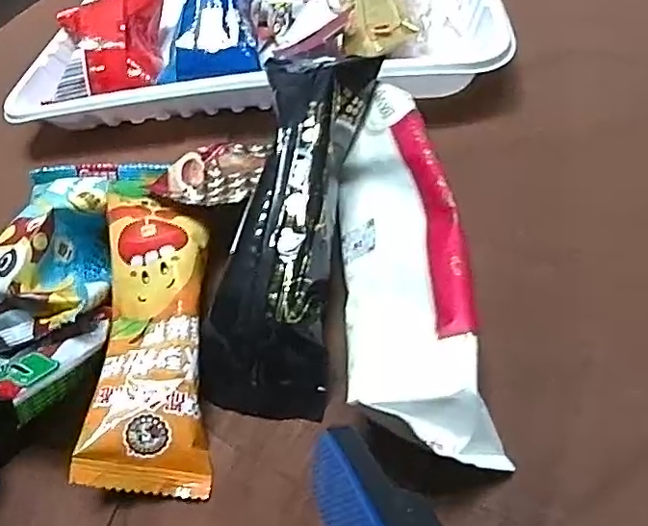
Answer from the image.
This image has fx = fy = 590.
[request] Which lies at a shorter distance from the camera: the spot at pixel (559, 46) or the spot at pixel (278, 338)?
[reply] the spot at pixel (278, 338)
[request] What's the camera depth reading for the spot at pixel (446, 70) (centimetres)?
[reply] 22.5 centimetres
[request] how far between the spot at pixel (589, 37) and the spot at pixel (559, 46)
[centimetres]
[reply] 2.1 centimetres
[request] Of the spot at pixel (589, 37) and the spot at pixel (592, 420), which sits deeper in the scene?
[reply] the spot at pixel (589, 37)
